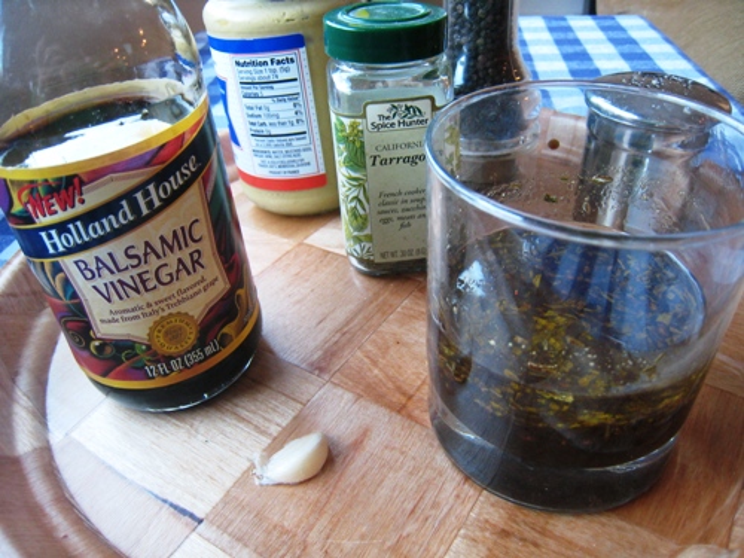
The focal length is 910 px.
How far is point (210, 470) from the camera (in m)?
0.31
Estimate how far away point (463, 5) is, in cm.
42.9
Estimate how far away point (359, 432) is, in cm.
32.1
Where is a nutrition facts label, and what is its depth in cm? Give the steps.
Location: (273, 112)
Edge pixels: (255, 39), (290, 189)
Size in the image = sqrt((290 - 255)^2 + (189 - 39)^2) = 154 px
True size ≈ 6.7 cm
Distance from the camera = focal length * true size / size in the image = 910 * 6.7 / 154 = 39.6 cm
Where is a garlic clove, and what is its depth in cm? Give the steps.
Location: (293, 462)
Edge pixels: (256, 478), (326, 445)
Size in the image = sqrt((326 - 256)^2 + (478 - 445)^2) = 77 px
True size ≈ 2.6 cm
Distance from the camera = focal length * true size / size in the image = 910 * 2.6 / 77 = 30.7 cm
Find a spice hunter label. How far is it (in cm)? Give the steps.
Location: (384, 179)
Edge pixels: (381, 261), (386, 101)
Size in the image = sqrt((386 - 381)^2 + (261 - 101)^2) = 160 px
True size ≈ 6.4 cm
Distance from the camera = focal length * true size / size in the image = 910 * 6.4 / 160 = 36.4 cm
